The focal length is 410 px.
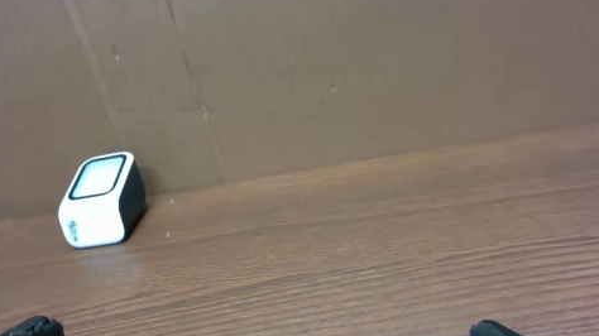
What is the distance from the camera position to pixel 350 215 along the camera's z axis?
1.624ft

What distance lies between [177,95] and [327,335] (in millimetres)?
423

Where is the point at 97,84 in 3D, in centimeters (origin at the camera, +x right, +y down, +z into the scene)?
(-30.3, -12.6, 60.2)

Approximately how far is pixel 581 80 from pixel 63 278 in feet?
2.386

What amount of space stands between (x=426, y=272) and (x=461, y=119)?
30.8 centimetres

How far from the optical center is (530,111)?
23.76 inches

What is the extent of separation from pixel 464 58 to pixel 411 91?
7.9 cm

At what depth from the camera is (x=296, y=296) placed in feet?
1.239

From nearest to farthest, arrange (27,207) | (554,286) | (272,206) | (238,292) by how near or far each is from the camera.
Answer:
(554,286) < (238,292) < (272,206) < (27,207)

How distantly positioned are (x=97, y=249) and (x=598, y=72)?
71.5 centimetres

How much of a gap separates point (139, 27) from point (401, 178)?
0.417 metres

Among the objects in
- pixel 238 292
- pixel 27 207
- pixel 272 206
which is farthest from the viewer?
pixel 27 207

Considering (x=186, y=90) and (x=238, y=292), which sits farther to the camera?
(x=186, y=90)

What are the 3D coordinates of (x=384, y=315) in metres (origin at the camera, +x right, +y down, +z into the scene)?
(0.070, 0.122, 0.338)

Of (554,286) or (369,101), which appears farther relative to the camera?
(369,101)

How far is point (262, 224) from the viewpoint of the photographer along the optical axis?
0.514 metres

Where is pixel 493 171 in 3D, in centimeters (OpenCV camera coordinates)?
(24.2, 0.5, 52.9)

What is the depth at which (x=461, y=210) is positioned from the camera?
1.510 feet

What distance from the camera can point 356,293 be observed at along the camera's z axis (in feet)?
1.205

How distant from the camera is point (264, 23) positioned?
564mm

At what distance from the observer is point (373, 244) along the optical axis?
43.2 cm

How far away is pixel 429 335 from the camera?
312mm
